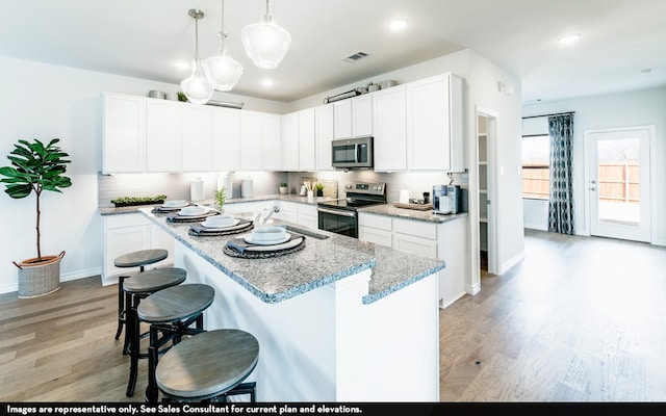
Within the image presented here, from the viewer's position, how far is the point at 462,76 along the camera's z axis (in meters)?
3.60

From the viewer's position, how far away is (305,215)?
16.0ft

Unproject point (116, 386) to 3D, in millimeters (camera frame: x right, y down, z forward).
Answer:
(-1490, 1226, 2168)

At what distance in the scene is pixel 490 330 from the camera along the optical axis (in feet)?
9.46

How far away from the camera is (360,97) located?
4270mm

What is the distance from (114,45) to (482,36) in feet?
12.7

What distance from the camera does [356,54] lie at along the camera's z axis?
3.69 meters

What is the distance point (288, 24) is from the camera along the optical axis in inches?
115

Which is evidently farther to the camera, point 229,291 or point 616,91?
point 616,91

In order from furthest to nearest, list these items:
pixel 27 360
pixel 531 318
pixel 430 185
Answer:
1. pixel 430 185
2. pixel 531 318
3. pixel 27 360

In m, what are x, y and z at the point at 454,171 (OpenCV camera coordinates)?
(1.31, -0.40, 3.42)

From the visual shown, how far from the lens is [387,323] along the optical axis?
1394 mm

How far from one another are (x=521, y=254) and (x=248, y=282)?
512cm

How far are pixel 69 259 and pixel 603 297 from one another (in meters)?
6.55

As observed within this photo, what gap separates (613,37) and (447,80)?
1.82 m

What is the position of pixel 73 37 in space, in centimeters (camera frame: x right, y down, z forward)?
(-262, -172, 319)

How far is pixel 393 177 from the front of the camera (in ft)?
14.6

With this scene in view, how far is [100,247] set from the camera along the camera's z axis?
4.41m

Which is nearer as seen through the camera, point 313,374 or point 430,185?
point 313,374

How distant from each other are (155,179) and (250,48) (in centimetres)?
362

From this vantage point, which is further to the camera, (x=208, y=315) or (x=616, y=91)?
(x=616, y=91)

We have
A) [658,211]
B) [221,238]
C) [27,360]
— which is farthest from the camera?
[658,211]

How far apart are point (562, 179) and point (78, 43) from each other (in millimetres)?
8357
